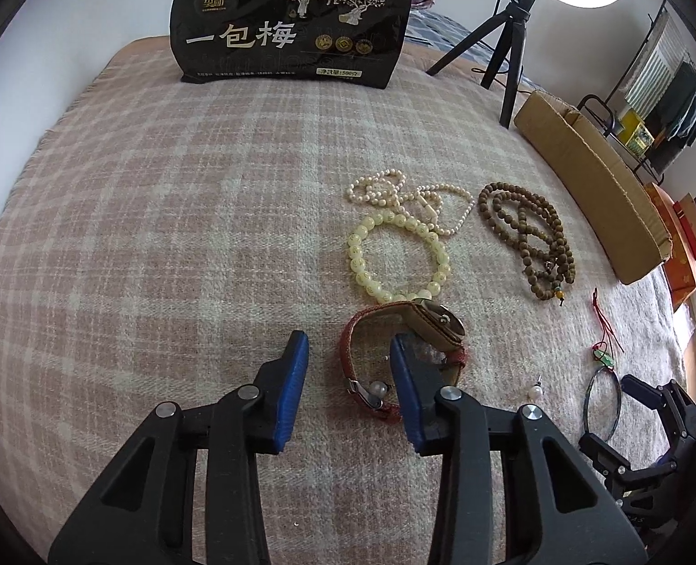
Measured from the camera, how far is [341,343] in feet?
0.410

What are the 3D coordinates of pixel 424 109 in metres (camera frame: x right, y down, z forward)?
(0.079, -0.175, 0.238)

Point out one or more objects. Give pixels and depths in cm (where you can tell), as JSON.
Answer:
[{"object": "red-strapped watch", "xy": [369, 327], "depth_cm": 13.5}, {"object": "yellow bead bracelet", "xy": [397, 257]}, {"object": "pearl earring", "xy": [376, 388], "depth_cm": 12.0}, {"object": "pearl necklace", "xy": [404, 195]}]

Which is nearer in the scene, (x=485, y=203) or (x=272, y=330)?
(x=272, y=330)

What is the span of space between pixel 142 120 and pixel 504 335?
0.331 metres

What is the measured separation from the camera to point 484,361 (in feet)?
0.454

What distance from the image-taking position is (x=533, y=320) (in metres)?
0.154

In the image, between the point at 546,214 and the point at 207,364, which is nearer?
the point at 207,364

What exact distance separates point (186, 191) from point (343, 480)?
0.596ft

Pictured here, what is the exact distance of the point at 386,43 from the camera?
0.197 metres

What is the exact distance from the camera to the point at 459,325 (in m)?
0.122

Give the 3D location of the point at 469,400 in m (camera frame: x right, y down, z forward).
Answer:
(0.036, 0.036, 0.073)

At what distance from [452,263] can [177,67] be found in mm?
377

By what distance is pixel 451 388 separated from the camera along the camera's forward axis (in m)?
0.080

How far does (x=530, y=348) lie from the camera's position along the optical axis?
146 mm

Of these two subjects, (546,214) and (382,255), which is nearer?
(382,255)

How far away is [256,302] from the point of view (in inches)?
5.12

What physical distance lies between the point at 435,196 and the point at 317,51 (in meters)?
0.189
